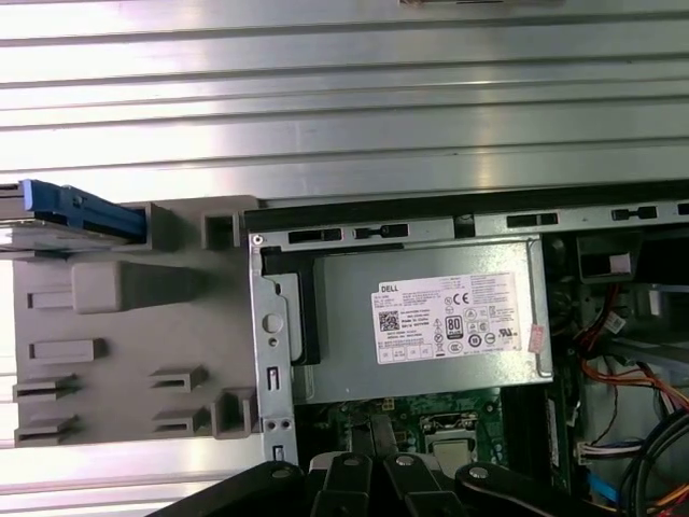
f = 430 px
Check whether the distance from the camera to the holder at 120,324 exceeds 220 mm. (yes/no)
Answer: yes
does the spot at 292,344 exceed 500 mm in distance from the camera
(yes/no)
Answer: no
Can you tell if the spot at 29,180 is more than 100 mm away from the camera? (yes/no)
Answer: yes
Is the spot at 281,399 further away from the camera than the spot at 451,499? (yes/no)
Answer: yes
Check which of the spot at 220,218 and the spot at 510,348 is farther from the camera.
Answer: The spot at 220,218, by depth.
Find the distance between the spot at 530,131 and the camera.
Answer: Roughly 388 mm from the viewpoint.
